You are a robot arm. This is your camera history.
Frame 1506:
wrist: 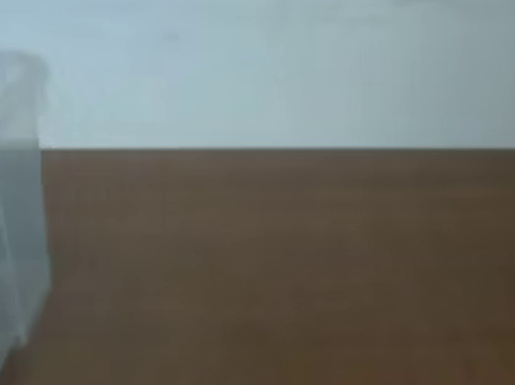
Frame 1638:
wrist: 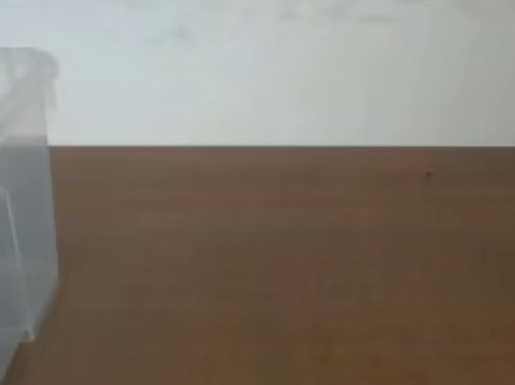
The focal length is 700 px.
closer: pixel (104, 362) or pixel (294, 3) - pixel (104, 362)
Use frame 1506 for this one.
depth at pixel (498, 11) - 57.8cm
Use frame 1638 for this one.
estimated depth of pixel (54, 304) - 41.9cm
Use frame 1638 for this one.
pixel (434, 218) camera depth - 50.1cm
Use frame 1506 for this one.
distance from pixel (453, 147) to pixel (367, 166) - 9.5cm
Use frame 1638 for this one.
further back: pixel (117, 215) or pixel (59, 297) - pixel (117, 215)
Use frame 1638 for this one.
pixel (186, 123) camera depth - 62.8cm
